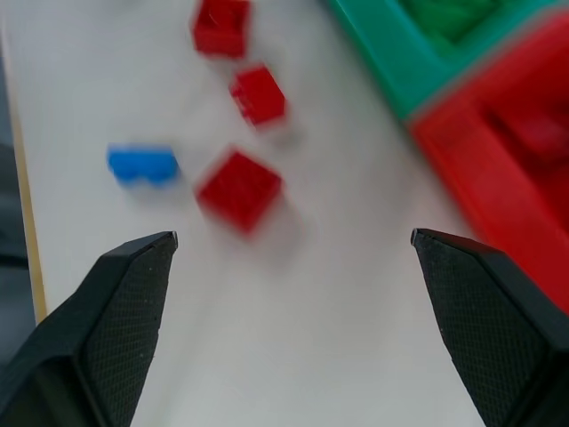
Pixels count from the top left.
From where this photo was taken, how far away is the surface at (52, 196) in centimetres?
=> Approximately 18.3 centimetres.
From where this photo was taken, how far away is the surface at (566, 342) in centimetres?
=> Approximately 5.5 centimetres.
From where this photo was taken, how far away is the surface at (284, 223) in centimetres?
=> Approximately 18.2 centimetres.
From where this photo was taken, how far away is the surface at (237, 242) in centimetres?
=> Approximately 17.7 centimetres.
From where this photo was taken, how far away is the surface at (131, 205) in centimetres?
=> Approximately 18.3 centimetres.
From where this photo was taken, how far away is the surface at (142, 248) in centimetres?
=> Approximately 8.1 centimetres.
